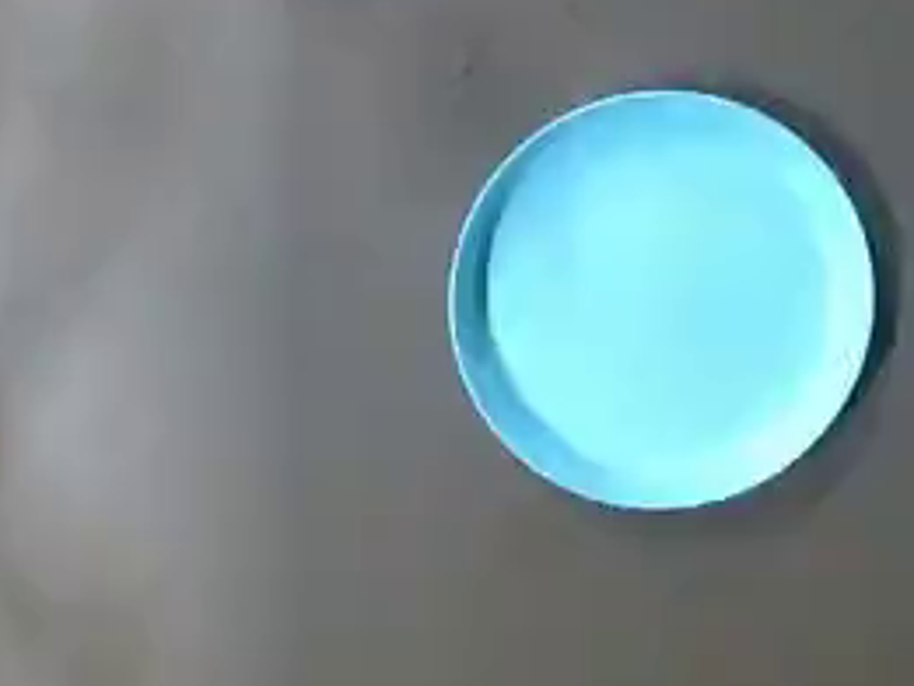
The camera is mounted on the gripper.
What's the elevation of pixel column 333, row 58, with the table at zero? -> Around 0.0 centimeters
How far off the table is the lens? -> Around 60.4 centimeters
